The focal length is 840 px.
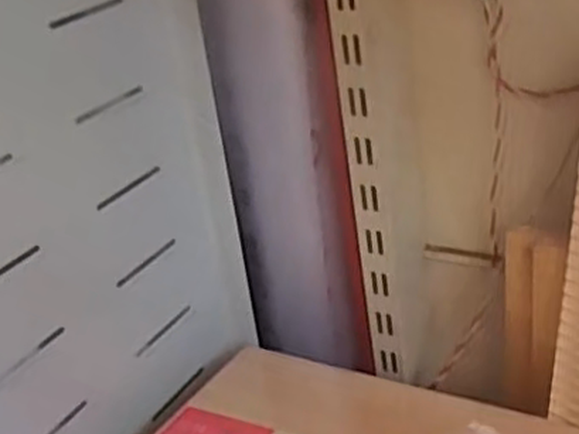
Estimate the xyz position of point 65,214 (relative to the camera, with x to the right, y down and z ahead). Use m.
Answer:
(-0.184, -0.002, 0.723)

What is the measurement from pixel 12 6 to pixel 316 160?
321mm

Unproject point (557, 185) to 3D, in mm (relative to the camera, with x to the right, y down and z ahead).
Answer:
(245, -29, 747)

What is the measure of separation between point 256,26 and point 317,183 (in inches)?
6.59

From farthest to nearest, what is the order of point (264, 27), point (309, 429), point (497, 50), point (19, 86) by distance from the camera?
1. point (309, 429)
2. point (264, 27)
3. point (497, 50)
4. point (19, 86)

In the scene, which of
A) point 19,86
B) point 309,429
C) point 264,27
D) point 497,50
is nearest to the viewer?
point 19,86

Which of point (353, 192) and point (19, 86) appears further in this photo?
point (353, 192)

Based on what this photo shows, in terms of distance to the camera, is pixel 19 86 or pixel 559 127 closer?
pixel 19 86

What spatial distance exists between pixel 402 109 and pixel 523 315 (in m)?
0.236

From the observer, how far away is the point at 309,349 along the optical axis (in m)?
0.964

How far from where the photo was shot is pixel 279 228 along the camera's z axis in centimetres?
91.9

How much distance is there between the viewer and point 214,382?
899mm

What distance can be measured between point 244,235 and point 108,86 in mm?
249

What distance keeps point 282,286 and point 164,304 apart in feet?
0.508

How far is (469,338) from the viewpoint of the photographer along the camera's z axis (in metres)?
0.850

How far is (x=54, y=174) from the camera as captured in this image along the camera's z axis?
707 mm

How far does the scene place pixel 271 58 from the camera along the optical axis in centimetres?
84.1

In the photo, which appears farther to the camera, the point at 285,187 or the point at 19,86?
the point at 285,187

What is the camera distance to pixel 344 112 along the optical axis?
79.1 centimetres

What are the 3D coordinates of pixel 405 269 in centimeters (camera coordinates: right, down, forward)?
(12.3, 5.6, 88.0)

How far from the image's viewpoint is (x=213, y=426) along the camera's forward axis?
0.787 metres

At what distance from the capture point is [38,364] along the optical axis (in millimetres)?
719

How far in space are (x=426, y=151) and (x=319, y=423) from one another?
33.3 centimetres
